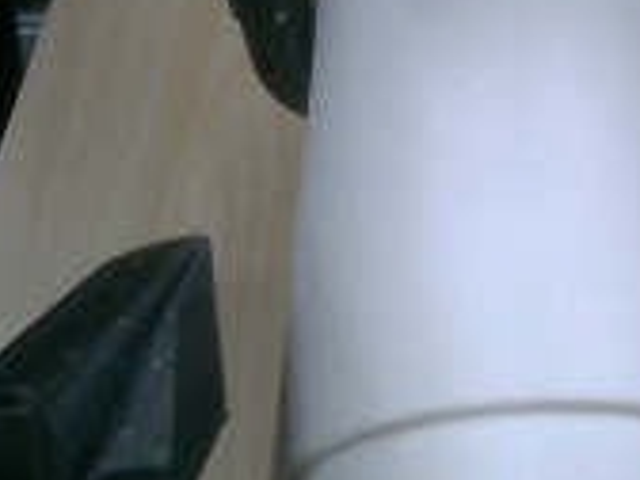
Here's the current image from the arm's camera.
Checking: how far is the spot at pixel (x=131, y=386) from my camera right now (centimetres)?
About 7.9 cm from the camera.

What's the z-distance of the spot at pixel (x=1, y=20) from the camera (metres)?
Maybe 0.435 m.

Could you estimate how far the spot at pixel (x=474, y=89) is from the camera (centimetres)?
Maybe 9.1 cm.

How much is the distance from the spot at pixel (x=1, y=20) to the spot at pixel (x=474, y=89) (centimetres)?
Around 39.4 cm.

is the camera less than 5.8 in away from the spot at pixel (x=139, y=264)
yes

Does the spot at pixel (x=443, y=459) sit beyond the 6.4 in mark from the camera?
no

